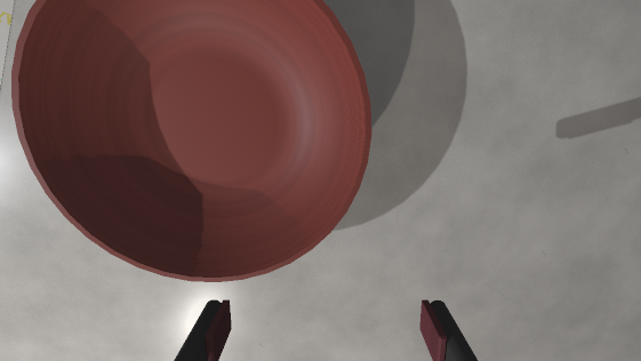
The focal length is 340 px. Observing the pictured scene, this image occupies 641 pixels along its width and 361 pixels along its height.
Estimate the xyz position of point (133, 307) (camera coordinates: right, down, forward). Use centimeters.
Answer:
(-13.2, 9.0, 24.1)

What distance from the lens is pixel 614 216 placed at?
235mm

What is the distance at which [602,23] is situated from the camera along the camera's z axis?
0.193 m

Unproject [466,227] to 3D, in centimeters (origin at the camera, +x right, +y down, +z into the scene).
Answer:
(9.8, 3.2, 23.2)

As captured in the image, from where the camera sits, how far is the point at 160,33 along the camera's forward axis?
0.176 meters

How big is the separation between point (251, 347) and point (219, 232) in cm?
10.8

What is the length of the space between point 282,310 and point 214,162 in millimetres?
118

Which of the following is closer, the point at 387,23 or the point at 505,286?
the point at 387,23

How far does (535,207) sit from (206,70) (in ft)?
0.735

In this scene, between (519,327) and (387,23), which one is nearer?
(387,23)

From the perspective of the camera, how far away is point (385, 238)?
232mm

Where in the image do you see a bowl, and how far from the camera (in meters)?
(192, 118), 0.195 meters

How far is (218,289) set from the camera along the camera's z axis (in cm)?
23.9

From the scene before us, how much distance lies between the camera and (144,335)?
0.249 meters

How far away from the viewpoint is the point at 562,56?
19.8 cm

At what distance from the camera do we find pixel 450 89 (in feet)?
0.659

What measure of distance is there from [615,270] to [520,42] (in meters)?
0.184

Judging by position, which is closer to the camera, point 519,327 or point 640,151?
point 640,151
